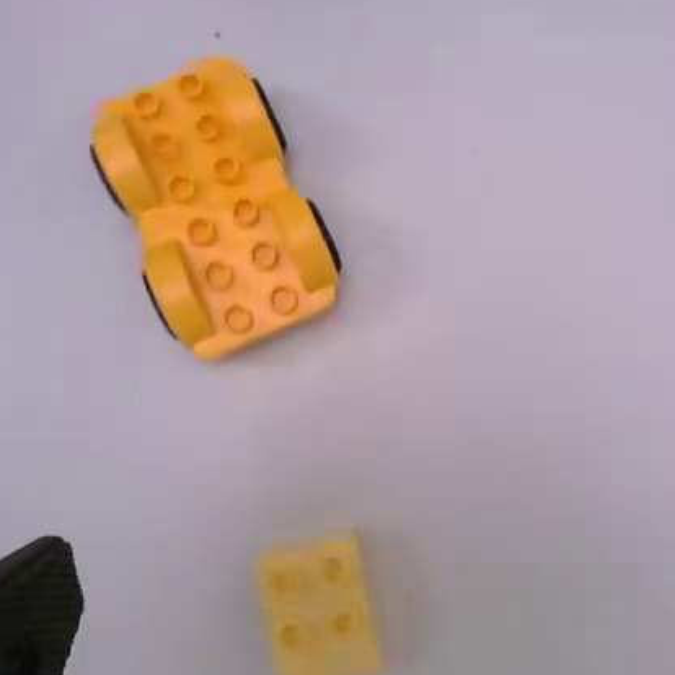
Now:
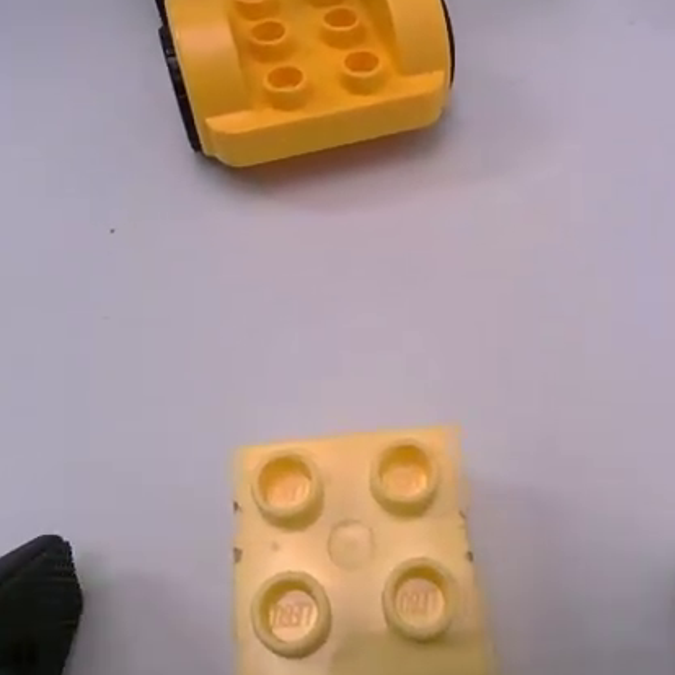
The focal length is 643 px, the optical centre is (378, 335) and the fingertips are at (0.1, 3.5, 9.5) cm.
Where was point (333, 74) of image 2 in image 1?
[265, 304]
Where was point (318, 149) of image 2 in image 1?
[263, 339]
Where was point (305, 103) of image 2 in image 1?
[252, 327]
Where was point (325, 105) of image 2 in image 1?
[263, 326]
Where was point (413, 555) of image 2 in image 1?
[340, 607]
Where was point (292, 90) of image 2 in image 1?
[242, 326]
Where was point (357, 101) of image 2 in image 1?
[283, 320]
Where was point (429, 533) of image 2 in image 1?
[345, 596]
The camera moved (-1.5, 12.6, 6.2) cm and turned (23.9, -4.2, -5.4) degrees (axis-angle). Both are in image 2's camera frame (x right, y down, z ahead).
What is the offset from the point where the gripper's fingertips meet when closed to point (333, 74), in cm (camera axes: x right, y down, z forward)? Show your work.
Match in image 1: (265, 304)
Lens distortion: small
Corrected for the turn = (265, 304) rotated by (-23.9, 4.2, 5.4) degrees = (298, 573)
Disparity in y = 573 − 74 = 499 px
Pixels from centre = 573 − 335 = 238 px
Depth = (focal length × move down − pixels from centre × move ahead) ÷ disparity = (643 × 12.6 − 238 × 6.2) ÷ 499 = (8101.8 − 1475.6) ÷ 499 = 6626.2 ÷ 499 = 13.3 cm
Right of the camera = (x − centre x) × depth ÷ focal length = (333 − 378) × 13.3 ÷ 643 = -0.9 cm
Down from the camera = (y − centre y) × depth ÷ focal length = (74 − 335) × 13.3 ÷ 643 = -5.4 cm
Offset = (right, down, depth) − fingertips = (-0.9, -5.4, 13.3) − (0.1, 3.5, 9.5) = (-1.0, -8.9, 3.8) cm
Between the fingers? no
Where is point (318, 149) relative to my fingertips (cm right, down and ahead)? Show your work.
Match in image 1: (263, 339)
Lens distortion: small
Corrected for the turn = (263, 339) rotated by (-23.9, 4.2, 5.4) degrees = (290, 613)
Disparity in y = 613 − 149 = 464 px
Pixels from centre = 613 − 335 = 278 px
Depth = (focal length × move down − pixels from centre × move ahead) ÷ disparity = (643 × 12.6 − 278 × 6.2) ÷ 464 = (8101.8 − 1723.6) ÷ 464 = 6378.2 ÷ 464 = 13.7 cm
Right of the camera = (x − centre x) × depth ÷ focal length = (318 − 378) × 13.7 ÷ 643 = -1.3 cm
Down from the camera = (y − centre y) × depth ÷ focal length = (149 − 335) × 13.7 ÷ 643 = -4.0 cm
Offset = (right, down, depth) − fingertips = (-1.3, -4.0, 13.7) − (0.1, 3.5, 9.5) = (-1.4, -7.5, 4.2) cm
Between the fingers? no
